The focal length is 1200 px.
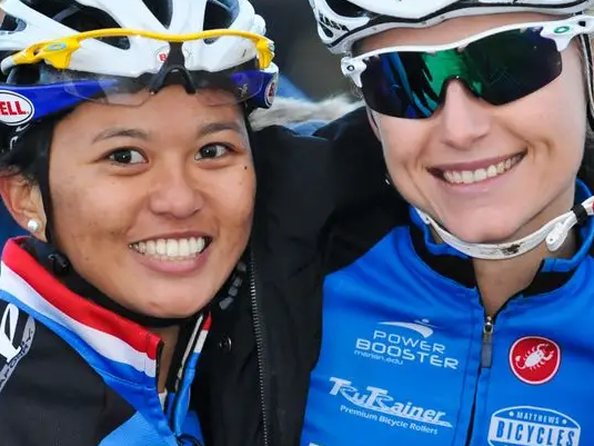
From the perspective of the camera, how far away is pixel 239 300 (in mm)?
3111

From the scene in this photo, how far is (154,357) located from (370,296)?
623 millimetres

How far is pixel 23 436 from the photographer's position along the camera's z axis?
2556 millimetres

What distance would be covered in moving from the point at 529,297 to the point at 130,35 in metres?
1.20

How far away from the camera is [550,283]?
10.2 ft

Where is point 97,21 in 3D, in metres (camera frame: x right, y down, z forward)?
(-0.48, -0.49, 2.92)

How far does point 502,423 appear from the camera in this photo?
119 inches

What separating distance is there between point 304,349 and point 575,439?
28.5 inches

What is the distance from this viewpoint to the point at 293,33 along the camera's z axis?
9200 millimetres

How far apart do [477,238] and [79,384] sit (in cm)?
102

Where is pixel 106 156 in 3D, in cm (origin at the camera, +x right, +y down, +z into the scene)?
(-46, -16, 286)

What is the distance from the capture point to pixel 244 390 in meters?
3.01

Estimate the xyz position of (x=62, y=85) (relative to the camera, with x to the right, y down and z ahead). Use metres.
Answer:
(-0.55, -0.32, 2.81)

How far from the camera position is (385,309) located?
123 inches

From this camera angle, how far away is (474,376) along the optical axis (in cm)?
304

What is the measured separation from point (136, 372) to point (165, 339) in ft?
0.80

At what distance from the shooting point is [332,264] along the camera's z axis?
126 inches

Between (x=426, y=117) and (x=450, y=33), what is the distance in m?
0.20
